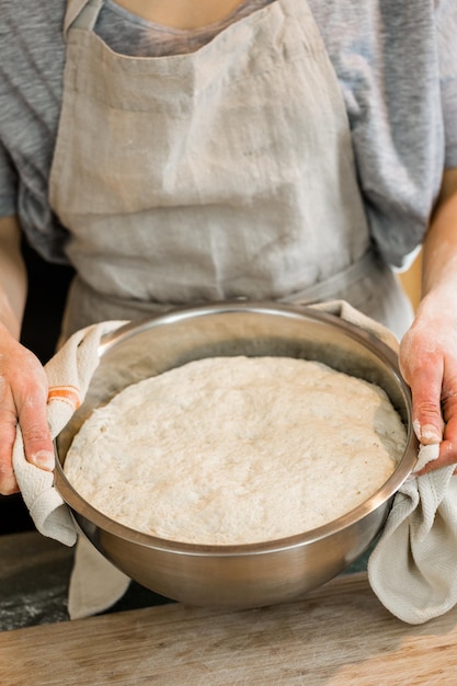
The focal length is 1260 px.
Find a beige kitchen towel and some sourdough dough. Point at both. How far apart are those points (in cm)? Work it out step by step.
Beige kitchen towel: pixel (59, 413), depth ≈ 103.4 cm
Sourdough dough: pixel (236, 448), depth ≈ 104.9 cm
Offset in the image plane ≈ 14.8 cm
Depth offset = 104.9 − 103.4 = 1.5 cm
Straight-line distance = √(offset in the image plane² + depth offset²) = √(14.8² + 1.5²) = 14.9 cm
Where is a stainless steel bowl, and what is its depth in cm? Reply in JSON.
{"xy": [270, 556], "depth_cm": 90.2}
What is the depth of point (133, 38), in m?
1.165
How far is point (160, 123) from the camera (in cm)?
115.8
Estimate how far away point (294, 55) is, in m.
1.151
